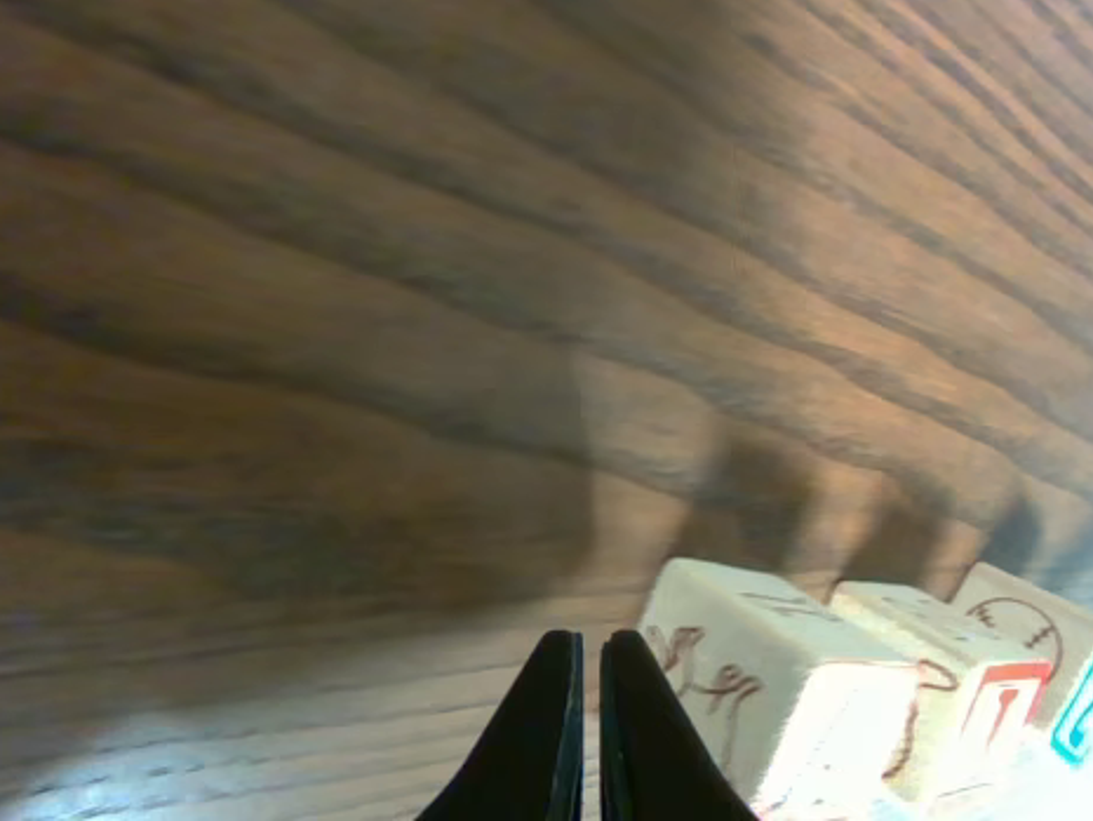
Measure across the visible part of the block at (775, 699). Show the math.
True span ≈ 4.1 cm
Opposite edges: (645, 617), (883, 768)
Span in the image = sqrt((883 - 645)^2 + (768 - 617)^2) = 282 px
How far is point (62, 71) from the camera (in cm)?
6.1
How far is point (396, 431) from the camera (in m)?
0.087
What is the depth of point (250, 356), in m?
0.076
